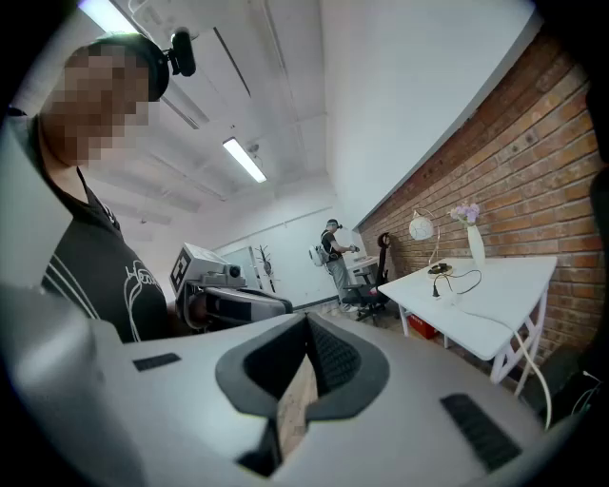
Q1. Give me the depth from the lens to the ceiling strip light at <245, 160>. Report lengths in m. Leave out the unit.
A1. 2.077

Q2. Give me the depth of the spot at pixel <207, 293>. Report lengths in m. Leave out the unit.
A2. 0.147

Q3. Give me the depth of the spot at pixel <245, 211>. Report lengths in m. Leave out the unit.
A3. 3.694

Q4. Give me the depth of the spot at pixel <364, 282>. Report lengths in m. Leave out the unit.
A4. 2.184

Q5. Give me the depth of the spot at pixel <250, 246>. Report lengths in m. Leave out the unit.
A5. 3.616

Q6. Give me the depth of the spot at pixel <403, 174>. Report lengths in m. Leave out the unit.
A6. 0.889

